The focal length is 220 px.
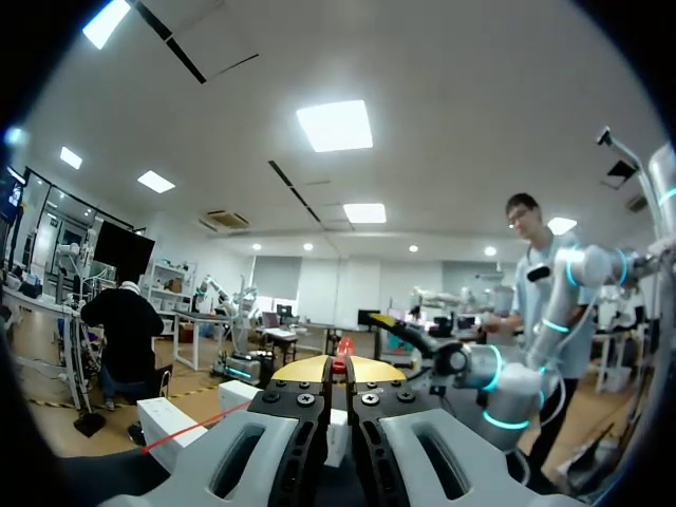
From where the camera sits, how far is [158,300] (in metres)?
3.206

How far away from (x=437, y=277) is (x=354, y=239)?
7.678 ft

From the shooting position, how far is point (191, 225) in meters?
4.246

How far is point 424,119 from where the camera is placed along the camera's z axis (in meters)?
1.571

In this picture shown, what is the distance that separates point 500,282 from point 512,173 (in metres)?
1.373

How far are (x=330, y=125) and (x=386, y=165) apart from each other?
859mm

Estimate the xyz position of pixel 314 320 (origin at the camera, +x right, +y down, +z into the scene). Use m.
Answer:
(-0.694, 1.440, 5.289)

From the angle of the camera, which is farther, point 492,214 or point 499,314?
point 492,214

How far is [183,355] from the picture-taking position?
2.646 meters

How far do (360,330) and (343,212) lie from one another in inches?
100.19

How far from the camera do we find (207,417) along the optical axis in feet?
4.259

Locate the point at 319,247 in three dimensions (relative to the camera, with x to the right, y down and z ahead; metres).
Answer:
(-0.523, -0.308, 5.015)

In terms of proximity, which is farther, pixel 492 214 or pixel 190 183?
pixel 492 214

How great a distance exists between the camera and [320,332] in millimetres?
5195

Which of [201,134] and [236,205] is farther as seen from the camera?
[236,205]

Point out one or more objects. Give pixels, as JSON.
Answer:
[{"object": "red tape", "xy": [195, 428]}]

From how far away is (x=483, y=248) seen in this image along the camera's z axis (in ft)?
13.865

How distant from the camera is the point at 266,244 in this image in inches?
196.19
